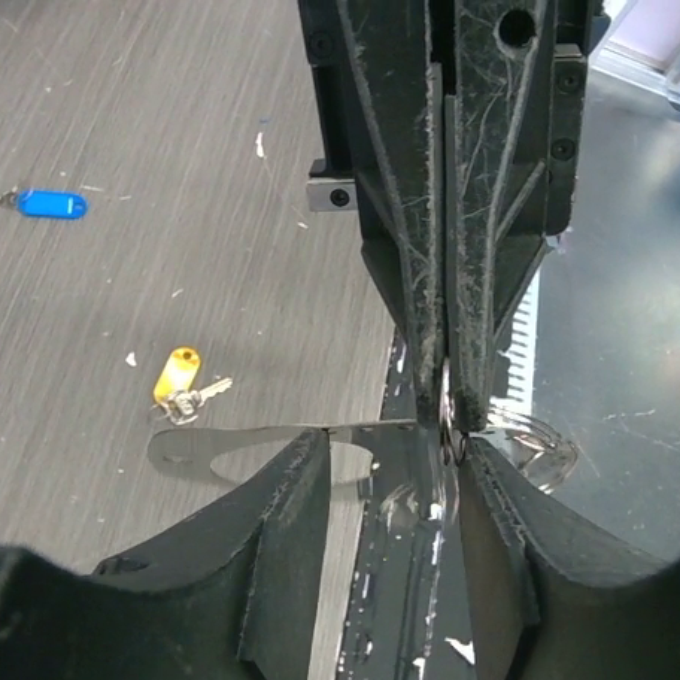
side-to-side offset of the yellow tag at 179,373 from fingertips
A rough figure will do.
Best guess: 16 cm to the left.
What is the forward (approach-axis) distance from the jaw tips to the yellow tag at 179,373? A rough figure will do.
Estimated 22 cm.
